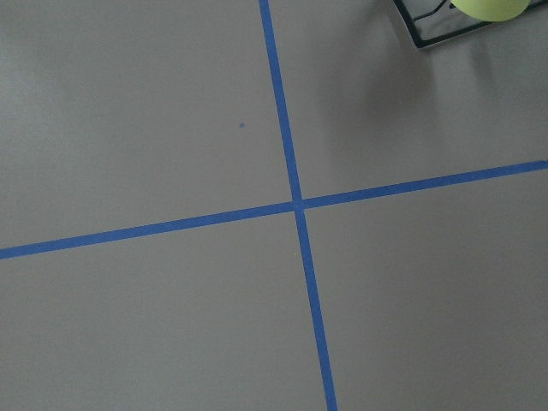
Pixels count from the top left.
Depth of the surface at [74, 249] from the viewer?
around 0.399 meters
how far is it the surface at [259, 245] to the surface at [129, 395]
around 0.196 meters
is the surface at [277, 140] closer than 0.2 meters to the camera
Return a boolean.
false
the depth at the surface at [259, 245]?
around 0.406 meters
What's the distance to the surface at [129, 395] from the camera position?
around 0.393 meters
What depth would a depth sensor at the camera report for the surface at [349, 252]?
around 0.409 meters
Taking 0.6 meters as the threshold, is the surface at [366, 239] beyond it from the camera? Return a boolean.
false
